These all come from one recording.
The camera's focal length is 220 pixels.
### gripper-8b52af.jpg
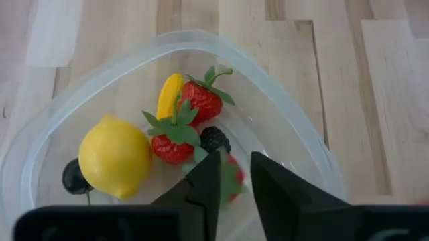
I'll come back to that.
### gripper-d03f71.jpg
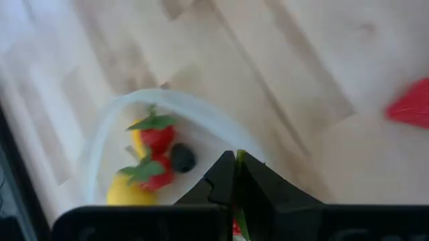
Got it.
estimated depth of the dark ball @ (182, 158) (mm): 184
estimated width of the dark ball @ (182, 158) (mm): 21
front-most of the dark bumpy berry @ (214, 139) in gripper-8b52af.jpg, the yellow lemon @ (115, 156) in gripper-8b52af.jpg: yellow lemon
